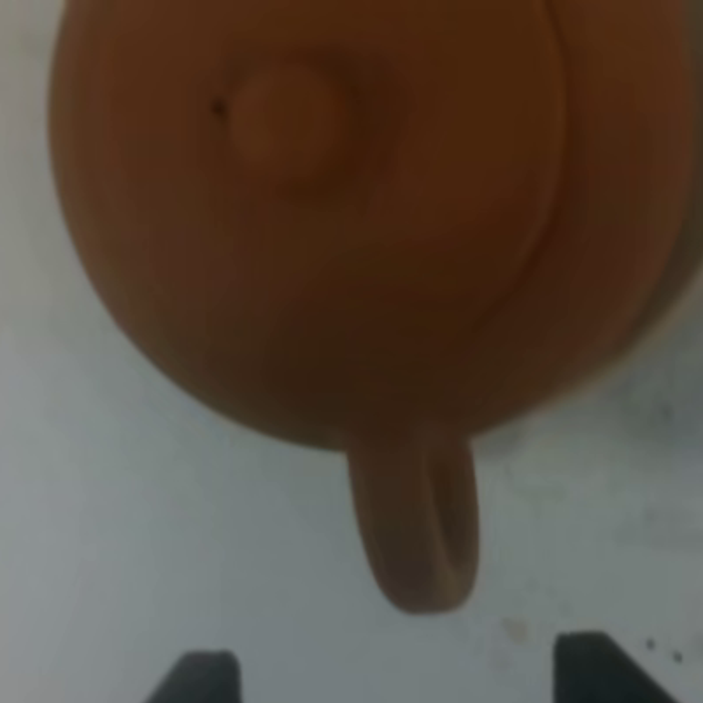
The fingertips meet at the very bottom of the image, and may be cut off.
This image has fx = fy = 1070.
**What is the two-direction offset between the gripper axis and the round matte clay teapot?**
0.2 cm right and 4.8 cm up

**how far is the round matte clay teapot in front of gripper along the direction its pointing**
2.5 cm

